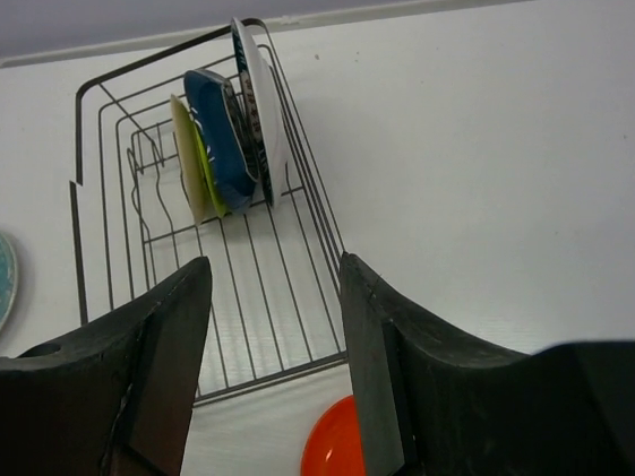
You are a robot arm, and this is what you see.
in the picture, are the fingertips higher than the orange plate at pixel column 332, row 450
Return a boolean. True.
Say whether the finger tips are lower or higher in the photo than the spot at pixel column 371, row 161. Lower.
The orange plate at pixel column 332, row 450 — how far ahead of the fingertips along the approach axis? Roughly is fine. Roughly 0.01 m.
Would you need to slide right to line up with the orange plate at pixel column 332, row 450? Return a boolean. True
